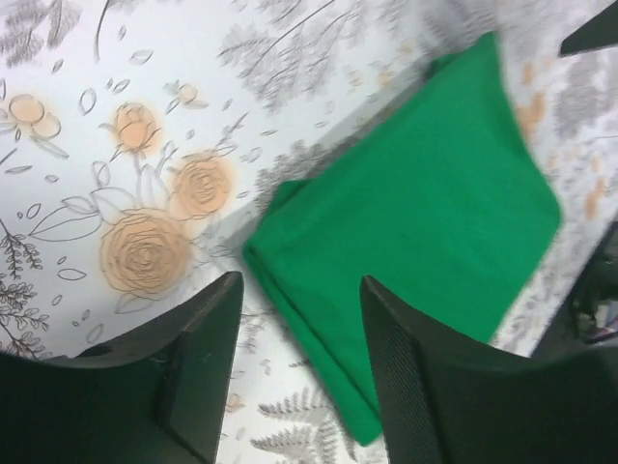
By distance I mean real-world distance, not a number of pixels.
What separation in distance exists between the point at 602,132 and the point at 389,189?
44.8cm

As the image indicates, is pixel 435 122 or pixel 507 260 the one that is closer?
pixel 435 122

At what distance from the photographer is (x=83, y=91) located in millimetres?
151

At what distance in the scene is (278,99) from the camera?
20.5 centimetres

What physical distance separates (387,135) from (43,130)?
0.18 metres

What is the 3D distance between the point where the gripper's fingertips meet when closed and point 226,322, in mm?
34

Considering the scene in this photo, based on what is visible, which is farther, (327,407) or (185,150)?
(327,407)

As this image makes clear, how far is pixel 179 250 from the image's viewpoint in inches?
7.07

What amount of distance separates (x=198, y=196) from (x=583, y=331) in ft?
1.79

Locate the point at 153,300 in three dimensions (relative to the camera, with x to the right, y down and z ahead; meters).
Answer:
(-0.069, 0.030, 0.174)

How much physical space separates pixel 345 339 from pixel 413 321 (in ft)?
0.45

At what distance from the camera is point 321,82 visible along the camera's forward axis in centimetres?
22.0

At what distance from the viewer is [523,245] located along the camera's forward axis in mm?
328

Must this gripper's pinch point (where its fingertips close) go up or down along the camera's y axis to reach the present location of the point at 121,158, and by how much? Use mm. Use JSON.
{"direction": "up", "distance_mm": 51}

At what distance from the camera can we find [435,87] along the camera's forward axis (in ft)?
0.83

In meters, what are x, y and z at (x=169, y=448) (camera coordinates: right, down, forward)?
(-0.027, 0.043, 0.076)

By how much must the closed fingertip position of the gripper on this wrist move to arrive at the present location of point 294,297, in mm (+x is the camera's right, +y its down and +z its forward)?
(-2, 15, 57)

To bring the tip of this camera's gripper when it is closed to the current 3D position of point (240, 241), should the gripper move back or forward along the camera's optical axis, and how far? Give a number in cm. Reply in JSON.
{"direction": "forward", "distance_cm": 4.9}

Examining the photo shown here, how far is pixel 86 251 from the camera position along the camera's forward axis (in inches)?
6.17

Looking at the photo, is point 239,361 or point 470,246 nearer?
point 239,361

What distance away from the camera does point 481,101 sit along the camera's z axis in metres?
0.28

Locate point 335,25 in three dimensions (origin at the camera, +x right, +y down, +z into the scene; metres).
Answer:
(0.020, -0.124, 0.223)

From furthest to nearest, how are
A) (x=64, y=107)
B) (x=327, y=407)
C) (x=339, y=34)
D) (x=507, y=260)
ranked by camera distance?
1. (x=507, y=260)
2. (x=327, y=407)
3. (x=339, y=34)
4. (x=64, y=107)

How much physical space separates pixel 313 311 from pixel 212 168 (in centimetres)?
9.5

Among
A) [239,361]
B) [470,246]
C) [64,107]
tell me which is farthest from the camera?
[470,246]

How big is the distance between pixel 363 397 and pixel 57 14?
0.25 m

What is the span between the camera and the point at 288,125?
210 mm
